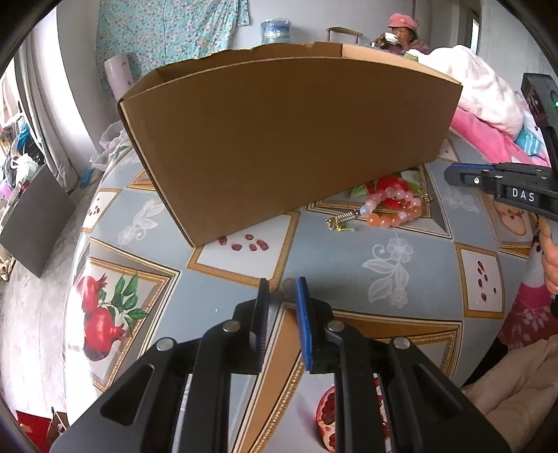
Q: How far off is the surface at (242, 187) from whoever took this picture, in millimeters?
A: About 128mm
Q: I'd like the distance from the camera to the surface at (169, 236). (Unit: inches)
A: About 6.3in
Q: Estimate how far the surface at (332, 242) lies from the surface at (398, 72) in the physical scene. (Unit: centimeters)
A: About 13.2cm
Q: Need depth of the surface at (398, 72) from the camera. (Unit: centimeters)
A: About 9.4cm
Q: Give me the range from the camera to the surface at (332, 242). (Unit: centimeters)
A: About 15.1cm
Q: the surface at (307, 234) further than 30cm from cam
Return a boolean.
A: False
